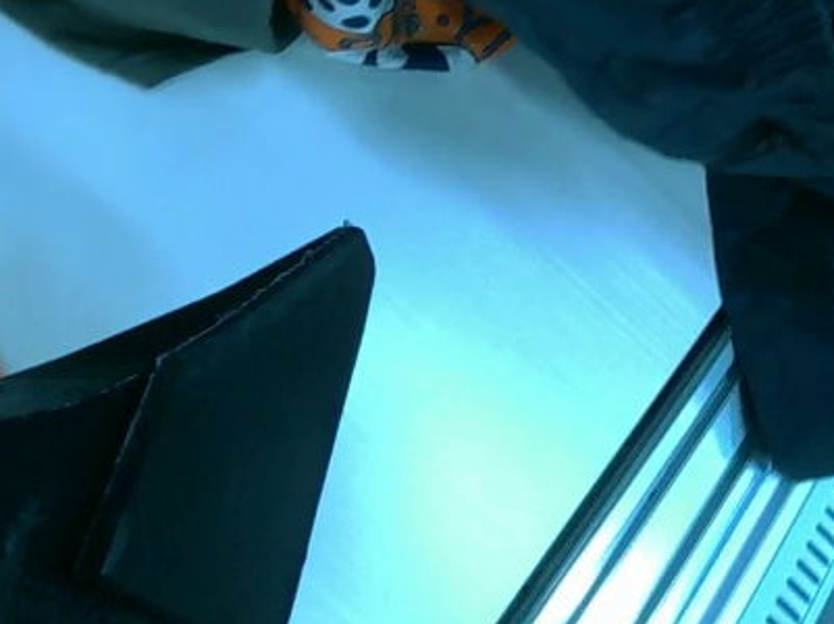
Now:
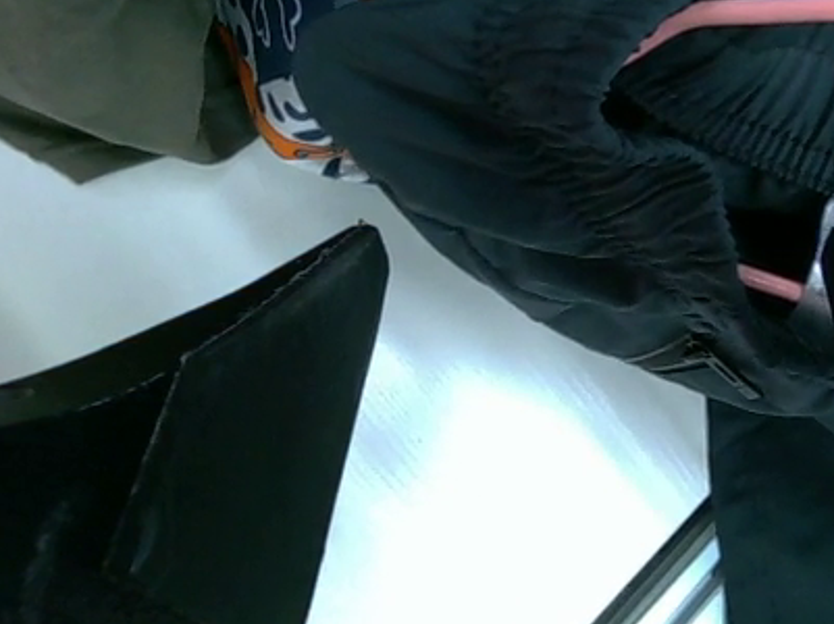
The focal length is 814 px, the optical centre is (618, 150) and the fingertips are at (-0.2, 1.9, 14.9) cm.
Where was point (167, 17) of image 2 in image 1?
out of view
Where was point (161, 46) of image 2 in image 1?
out of view
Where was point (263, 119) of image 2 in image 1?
[308, 15]
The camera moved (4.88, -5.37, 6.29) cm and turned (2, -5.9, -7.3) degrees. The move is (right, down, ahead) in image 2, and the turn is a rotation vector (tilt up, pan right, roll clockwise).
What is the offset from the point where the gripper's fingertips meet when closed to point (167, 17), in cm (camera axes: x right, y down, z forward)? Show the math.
Match in image 1: out of view, so can't triangulate
Depth by eye ≈ 21.7 cm
Right of the camera ≈ -12.2 cm
Down from the camera ≈ -3.6 cm
From the fingertips = (right, down, depth) − fingertips = (-12.2, -3.6, 21.7) − (-0.2, 1.9, 14.9) = (-12.0, -5.5, 6.8) cm
Is that point where the fingertips would close? no
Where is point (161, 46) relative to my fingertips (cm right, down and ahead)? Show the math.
Match in image 1: out of view, so can't triangulate
Depth by eye ≈ 22.4 cm
Right of the camera = (x − centre x) × depth ÷ focal length = (161 − 618) × 22.4 ÷ 814 = -12.6 cm
Down from the camera = (y − centre y) × depth ÷ focal length = (46 − 150) × 22.4 ÷ 814 = -2.9 cm
From the fingertips = (right, down, depth) − fingertips = (-12.6, -2.9, 22.4) − (-0.2, 1.9, 14.9) = (-12.4, -4.8, 7.5) cm
Is that point where the fingertips would close? no
